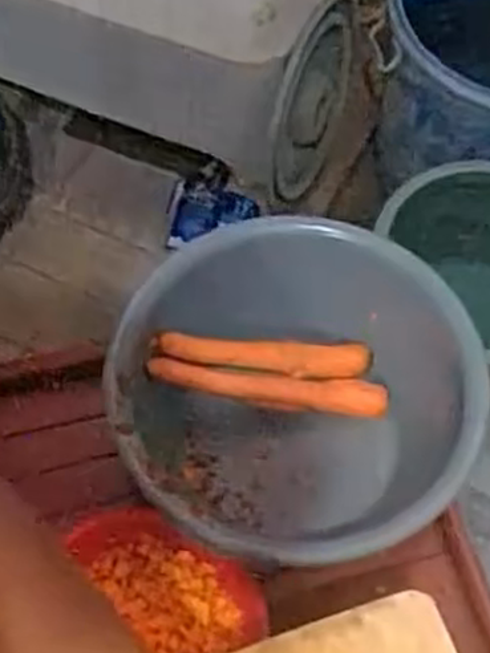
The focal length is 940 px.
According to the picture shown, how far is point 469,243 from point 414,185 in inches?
5.10

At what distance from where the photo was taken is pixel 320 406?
857 millimetres

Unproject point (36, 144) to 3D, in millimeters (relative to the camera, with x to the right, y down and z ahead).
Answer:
(-370, -324, 1693)

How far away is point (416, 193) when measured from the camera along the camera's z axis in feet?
4.799

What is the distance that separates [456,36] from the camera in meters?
1.645

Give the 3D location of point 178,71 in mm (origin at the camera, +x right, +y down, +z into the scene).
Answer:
(-98, -378, 1406)

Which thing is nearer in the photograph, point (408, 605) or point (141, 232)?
point (408, 605)

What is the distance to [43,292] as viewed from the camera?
1743 millimetres

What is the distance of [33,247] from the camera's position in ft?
5.683

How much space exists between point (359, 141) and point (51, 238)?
584 millimetres

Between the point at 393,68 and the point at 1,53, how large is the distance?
63.3 centimetres

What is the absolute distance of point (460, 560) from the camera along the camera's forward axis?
2.689ft

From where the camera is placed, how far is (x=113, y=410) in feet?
2.412

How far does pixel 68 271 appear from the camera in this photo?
172.9 centimetres

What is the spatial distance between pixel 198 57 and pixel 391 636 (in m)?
0.983

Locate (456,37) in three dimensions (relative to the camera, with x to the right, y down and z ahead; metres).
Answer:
(0.370, -0.504, 1.645)

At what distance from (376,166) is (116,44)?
1.498ft

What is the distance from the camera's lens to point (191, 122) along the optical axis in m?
1.510

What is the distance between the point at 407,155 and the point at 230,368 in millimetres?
780
